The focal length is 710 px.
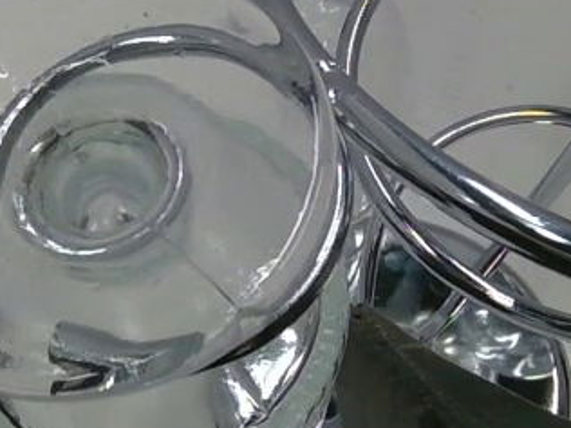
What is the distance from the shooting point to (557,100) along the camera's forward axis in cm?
39.0

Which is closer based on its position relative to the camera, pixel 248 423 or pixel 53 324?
pixel 53 324

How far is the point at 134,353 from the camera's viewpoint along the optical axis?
0.245 feet

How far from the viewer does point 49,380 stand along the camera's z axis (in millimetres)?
74

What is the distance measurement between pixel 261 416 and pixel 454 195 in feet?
0.148

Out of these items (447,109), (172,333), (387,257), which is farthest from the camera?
(447,109)

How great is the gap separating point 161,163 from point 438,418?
0.044m

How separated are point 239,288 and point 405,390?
0.108 ft

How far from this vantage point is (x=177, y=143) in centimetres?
8.2

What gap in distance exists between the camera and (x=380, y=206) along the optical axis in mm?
152

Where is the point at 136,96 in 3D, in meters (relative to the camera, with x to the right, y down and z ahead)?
(-0.018, -0.014, 0.084)

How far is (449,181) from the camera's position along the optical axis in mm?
82

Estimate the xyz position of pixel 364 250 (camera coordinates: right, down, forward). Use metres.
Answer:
(0.034, 0.016, 0.317)

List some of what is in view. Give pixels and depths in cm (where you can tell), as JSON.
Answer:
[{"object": "wine glass", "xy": [98, 177]}, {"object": "rack", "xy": [526, 224], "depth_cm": 7.9}]

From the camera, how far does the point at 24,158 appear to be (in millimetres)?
82

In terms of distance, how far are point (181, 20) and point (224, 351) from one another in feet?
0.133

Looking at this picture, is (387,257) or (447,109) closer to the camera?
(387,257)

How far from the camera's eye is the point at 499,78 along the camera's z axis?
1.295 feet
